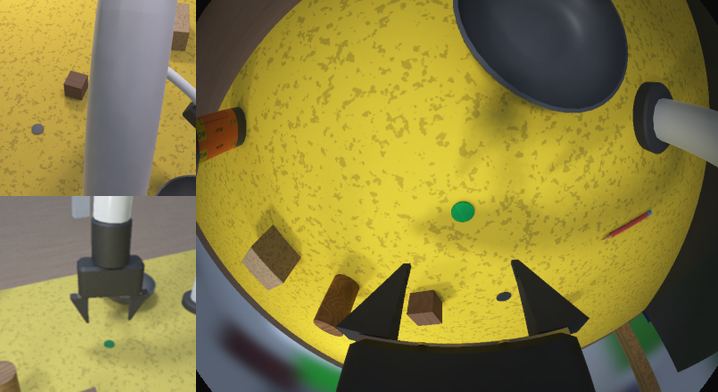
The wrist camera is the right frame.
**How far away does the bowl @ <545, 39> sit from the point where this was shot in mm?**
114

**What depth would a depth sensor at the camera report for the surface at <272, 139> in mm?**
140

**between the box @ <271, 259> and the pencil @ <628, 225> which is further from camera**
pencil

**Is the cube @ <425, 308> at less than 90mm from the camera?**
No.

